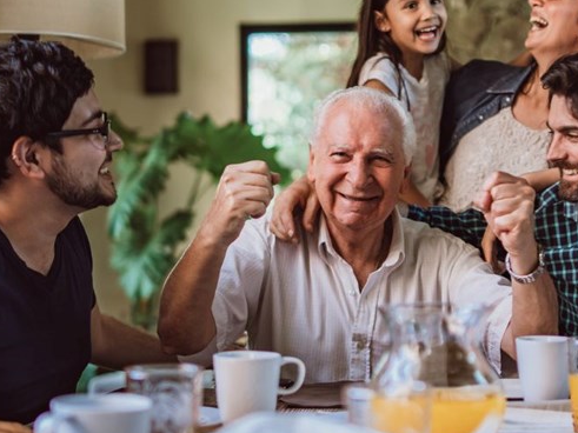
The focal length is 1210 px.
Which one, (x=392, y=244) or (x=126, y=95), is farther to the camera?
(x=126, y=95)

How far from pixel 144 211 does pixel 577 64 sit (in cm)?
356

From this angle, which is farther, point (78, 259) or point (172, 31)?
point (172, 31)

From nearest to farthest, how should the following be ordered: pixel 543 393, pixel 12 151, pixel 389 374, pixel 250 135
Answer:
pixel 389 374 < pixel 543 393 < pixel 12 151 < pixel 250 135

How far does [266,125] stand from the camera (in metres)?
6.39

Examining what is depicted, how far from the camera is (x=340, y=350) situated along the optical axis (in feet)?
7.57

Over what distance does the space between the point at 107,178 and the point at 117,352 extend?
12.3 inches

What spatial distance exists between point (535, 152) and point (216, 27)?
3.67 metres

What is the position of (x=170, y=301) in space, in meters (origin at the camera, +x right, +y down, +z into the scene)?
(-0.21, 0.15, 2.18)

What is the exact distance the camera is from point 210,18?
6.36m

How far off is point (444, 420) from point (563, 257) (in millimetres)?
1072

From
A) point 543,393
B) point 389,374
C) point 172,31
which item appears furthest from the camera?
point 172,31

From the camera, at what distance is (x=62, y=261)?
2114mm

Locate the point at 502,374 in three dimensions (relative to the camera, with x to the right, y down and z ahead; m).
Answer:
(0.40, 0.30, 2.23)

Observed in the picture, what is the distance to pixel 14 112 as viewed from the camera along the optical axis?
2.07 meters

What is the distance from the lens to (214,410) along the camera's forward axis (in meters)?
1.55

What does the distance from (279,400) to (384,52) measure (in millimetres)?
1627

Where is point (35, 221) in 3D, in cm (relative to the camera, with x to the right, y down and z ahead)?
(-41, 1, 207)

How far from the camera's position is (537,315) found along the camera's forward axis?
80.3 inches

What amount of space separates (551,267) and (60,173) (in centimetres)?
89

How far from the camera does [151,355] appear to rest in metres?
2.19

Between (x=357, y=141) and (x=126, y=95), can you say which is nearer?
(x=357, y=141)

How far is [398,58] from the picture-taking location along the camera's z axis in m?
3.17
